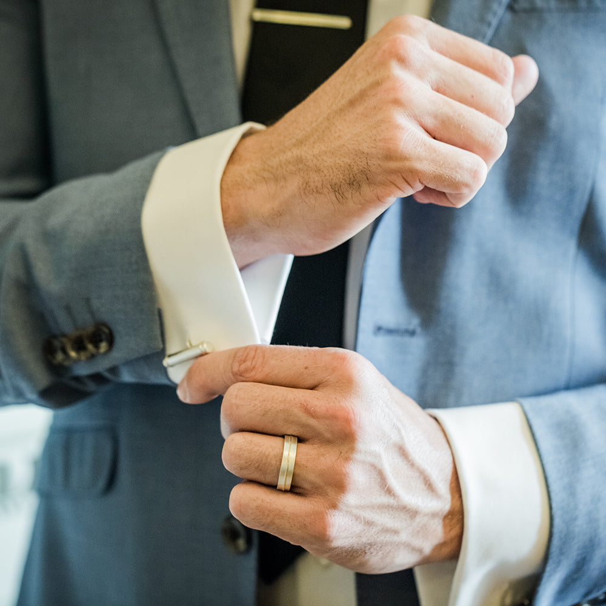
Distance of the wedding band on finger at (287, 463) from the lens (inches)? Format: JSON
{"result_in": 8.4}
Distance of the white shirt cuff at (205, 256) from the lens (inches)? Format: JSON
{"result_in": 9.7}
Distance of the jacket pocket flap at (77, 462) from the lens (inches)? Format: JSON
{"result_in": 13.6}
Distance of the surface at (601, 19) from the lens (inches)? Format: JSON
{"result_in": 10.6}
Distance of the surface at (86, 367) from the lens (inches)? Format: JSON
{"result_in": 10.6}
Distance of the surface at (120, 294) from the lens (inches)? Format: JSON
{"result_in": 10.1}
